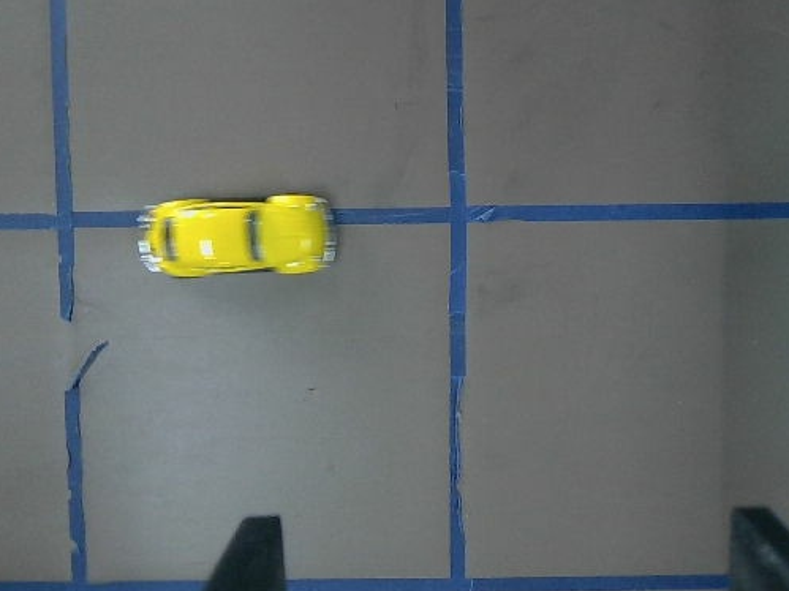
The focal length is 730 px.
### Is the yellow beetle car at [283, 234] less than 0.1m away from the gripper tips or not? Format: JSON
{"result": false}

